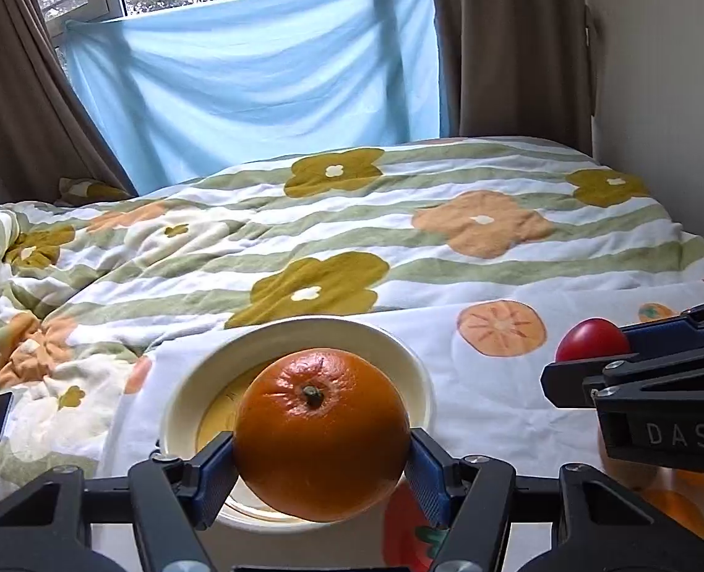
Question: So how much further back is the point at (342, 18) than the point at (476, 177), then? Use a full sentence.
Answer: Along the optical axis, the point at (342, 18) lies beyond the point at (476, 177) by 10.9 inches.

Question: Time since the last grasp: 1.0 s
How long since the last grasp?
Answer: 1.0 s

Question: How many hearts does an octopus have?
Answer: three

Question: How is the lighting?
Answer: Daylight from the window lights the room, and the scene is clear enough to see well.

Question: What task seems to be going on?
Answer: moving fruit with grippers

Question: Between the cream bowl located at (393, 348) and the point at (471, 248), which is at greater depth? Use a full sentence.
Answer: Looking at the cream bowl located at (393, 348) and the point at (471, 248), the one further back is the point at (471, 248).

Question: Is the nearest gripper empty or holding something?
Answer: It is closed around a round orange fruit.

